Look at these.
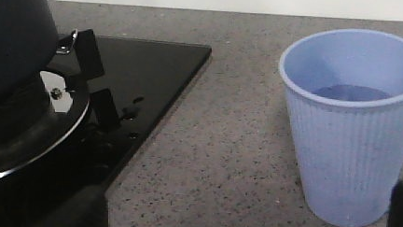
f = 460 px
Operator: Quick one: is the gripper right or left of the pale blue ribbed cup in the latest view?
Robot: left
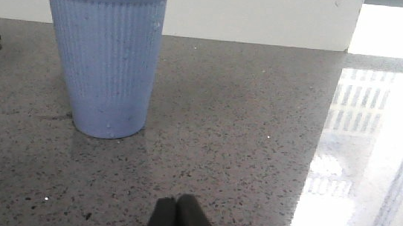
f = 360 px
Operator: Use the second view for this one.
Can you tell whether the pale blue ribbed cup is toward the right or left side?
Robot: left
